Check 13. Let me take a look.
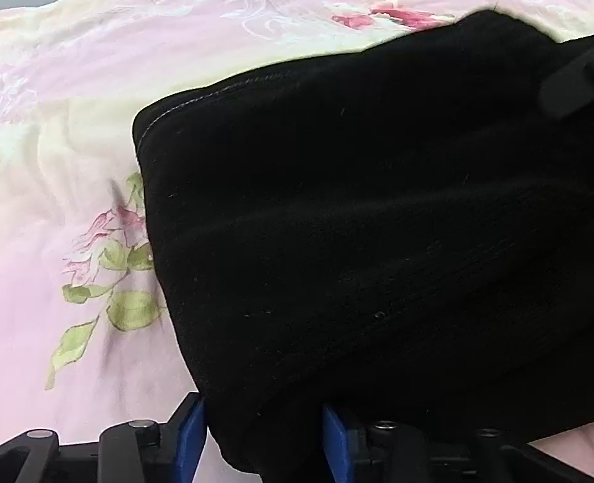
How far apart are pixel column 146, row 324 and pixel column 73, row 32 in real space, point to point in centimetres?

45.1 cm

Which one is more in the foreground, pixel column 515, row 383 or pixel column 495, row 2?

Pixel column 515, row 383

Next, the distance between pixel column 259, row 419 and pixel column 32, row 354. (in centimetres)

15.1 cm

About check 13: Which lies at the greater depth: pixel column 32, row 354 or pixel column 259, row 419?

Pixel column 32, row 354

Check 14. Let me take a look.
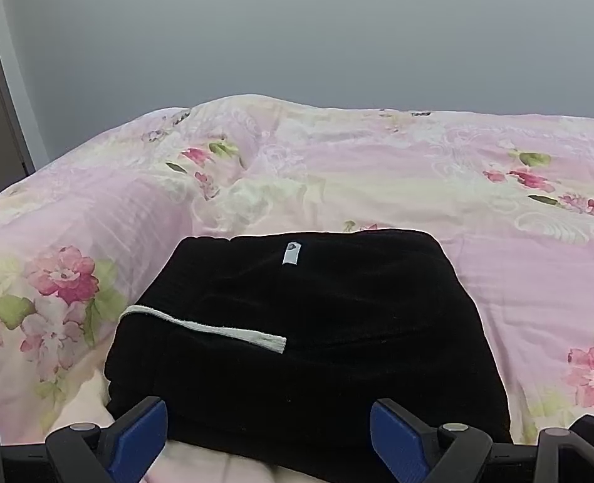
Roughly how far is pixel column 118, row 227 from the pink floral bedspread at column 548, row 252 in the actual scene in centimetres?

53.4 cm

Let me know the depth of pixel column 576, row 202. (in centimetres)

63.1 cm

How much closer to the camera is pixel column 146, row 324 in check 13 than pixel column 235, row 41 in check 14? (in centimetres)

200.9 cm

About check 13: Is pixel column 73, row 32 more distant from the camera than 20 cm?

Yep

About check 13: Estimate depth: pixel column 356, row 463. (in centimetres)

9.3 cm

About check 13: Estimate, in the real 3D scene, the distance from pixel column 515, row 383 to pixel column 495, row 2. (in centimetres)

47.0 cm

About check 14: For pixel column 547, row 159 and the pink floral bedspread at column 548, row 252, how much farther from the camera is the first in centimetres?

21.1 cm

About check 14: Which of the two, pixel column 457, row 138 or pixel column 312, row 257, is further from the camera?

Pixel column 457, row 138

